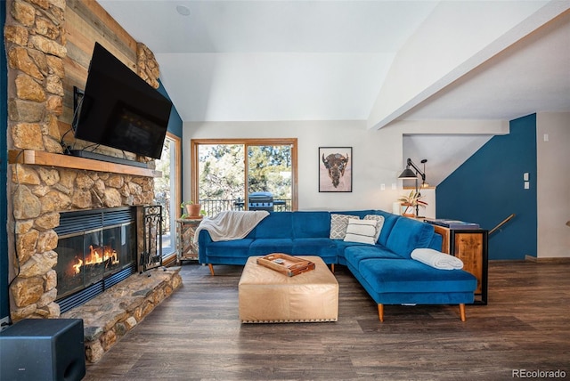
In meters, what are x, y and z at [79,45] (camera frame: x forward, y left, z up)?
(2.10, 1.78, 1.25)

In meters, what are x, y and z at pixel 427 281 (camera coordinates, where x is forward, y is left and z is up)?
(2.18, -1.28, -0.82)

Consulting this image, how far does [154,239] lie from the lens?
316 cm

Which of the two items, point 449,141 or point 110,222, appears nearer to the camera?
point 110,222

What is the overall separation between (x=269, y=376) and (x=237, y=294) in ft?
4.32

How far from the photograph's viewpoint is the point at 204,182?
4.53 m

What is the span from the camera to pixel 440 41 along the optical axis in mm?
2264

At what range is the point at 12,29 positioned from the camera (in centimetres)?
156

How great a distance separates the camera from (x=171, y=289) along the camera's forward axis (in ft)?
9.15

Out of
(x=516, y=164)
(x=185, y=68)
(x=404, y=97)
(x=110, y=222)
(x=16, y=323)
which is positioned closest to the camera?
(x=16, y=323)

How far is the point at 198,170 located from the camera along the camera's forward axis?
4496mm

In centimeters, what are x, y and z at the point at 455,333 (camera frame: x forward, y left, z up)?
(201, -142, -119)

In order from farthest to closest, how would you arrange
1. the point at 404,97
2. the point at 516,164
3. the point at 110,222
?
the point at 516,164
the point at 404,97
the point at 110,222

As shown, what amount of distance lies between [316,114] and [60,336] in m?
4.11

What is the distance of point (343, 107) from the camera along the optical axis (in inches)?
165

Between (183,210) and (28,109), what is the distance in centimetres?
294

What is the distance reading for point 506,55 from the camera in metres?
2.49

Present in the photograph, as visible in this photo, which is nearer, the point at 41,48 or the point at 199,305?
the point at 41,48

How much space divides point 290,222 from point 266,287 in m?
1.93

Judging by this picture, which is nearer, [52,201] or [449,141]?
[52,201]

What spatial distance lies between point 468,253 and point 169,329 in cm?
304

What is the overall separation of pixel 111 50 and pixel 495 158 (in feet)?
20.6

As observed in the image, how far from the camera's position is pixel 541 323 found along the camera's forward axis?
2.15 metres
